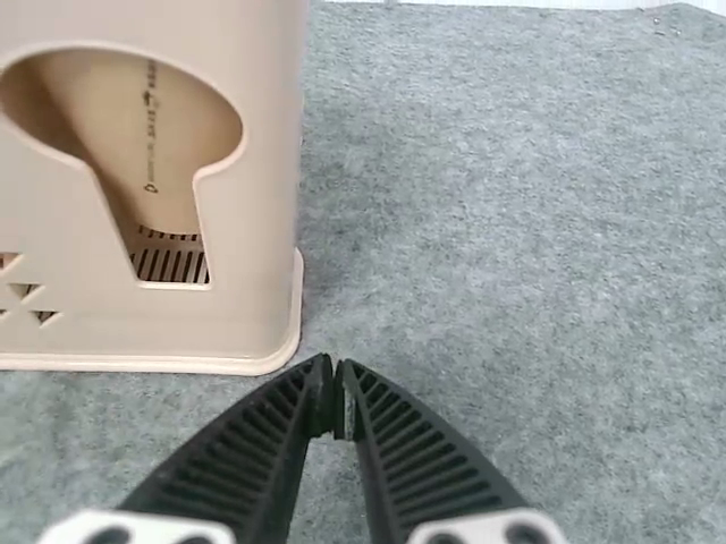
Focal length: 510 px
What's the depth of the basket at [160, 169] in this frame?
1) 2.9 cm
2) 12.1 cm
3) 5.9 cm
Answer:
2) 12.1 cm
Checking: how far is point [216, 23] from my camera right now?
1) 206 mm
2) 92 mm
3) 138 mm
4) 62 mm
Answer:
2) 92 mm
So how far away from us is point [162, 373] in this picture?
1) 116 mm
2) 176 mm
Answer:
2) 176 mm
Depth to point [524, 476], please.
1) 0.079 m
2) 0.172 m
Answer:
2) 0.172 m
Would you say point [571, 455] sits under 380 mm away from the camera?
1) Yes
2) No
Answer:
1) Yes
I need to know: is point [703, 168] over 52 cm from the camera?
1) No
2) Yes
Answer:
1) No
